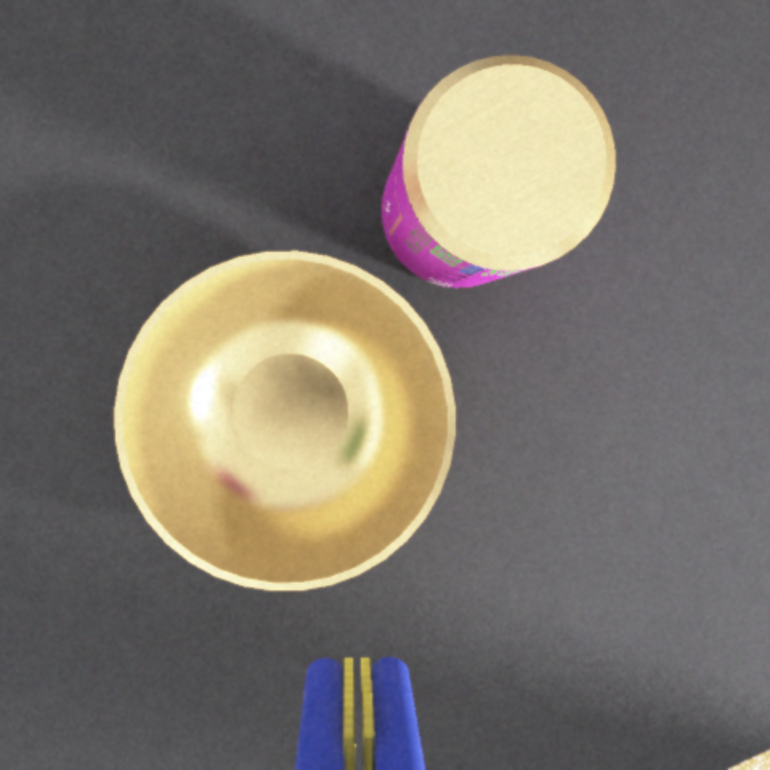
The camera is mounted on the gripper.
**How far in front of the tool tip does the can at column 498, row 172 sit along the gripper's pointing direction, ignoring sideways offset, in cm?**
The remaining forward travel before the fingers are even with the can at column 498, row 172 is 17.4 cm.

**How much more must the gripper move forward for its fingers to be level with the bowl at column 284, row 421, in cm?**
Along the tool axis, the bowl at column 284, row 421 sits beyond the tool tip by 28.9 cm.

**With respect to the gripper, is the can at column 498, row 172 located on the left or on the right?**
With respect to the fingers, the can at column 498, row 172 is located on the right.

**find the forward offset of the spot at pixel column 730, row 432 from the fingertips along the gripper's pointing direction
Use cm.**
Looking down the gripper's axis, the fingertips are behind the spot at pixel column 730, row 432 by 29.7 cm.

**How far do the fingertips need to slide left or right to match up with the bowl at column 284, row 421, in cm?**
In the left-right direction, the bowl at column 284, row 421 is displaced from the claw by 2.9 cm left.

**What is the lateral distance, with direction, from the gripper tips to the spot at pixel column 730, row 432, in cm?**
The sideways correction needed to align the end effector with the spot at pixel column 730, row 432 is 16.8 cm right.

